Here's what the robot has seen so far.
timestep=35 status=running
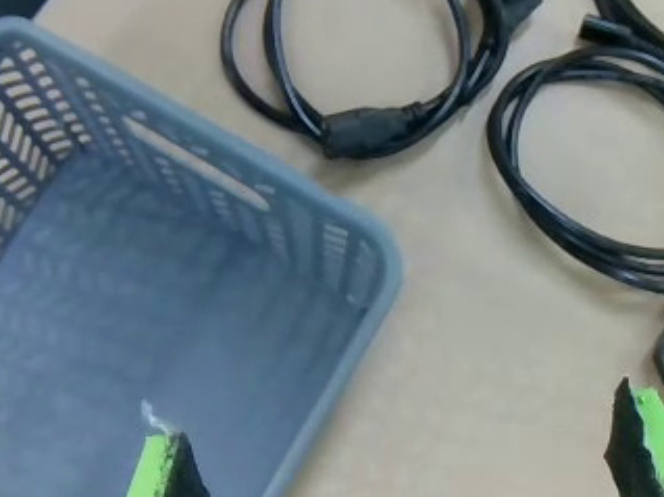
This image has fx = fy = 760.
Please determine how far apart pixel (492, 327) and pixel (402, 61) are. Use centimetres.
16.6 cm.
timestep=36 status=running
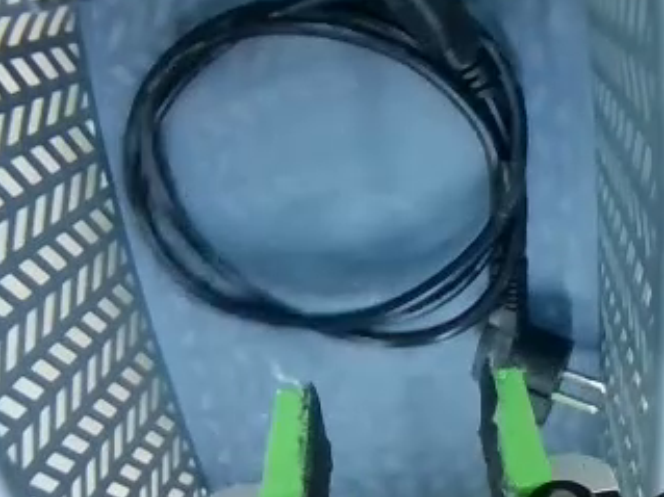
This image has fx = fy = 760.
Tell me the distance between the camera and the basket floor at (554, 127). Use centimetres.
27.1 cm.
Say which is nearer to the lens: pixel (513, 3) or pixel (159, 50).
Pixel (513, 3).
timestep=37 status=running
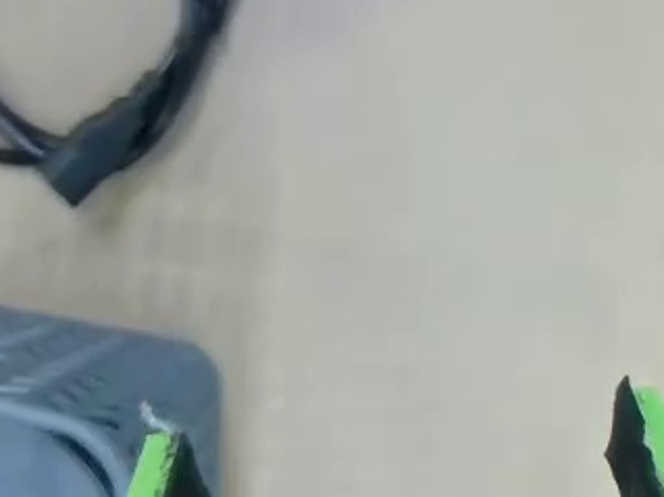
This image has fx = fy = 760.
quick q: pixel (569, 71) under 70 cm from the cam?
Yep.
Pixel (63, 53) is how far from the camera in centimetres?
31.5 cm.
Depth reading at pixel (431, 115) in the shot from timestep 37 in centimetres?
29.7 cm.
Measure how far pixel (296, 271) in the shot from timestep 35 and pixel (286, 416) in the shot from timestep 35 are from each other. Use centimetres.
7.8 cm.
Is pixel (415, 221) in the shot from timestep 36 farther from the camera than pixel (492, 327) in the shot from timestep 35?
Nope.
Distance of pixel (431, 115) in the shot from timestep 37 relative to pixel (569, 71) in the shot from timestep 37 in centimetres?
5.9 cm.
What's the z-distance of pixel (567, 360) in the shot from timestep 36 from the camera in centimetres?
30.0 cm.
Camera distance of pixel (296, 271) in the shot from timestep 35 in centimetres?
40.5 cm.
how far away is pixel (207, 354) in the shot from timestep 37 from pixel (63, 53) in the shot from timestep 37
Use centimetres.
14.7 cm.
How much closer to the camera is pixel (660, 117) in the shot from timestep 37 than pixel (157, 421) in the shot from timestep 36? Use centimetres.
6.0 cm.
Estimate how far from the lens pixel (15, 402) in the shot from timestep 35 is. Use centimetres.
39.3 cm.
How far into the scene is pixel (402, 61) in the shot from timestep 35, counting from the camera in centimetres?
44.0 cm.
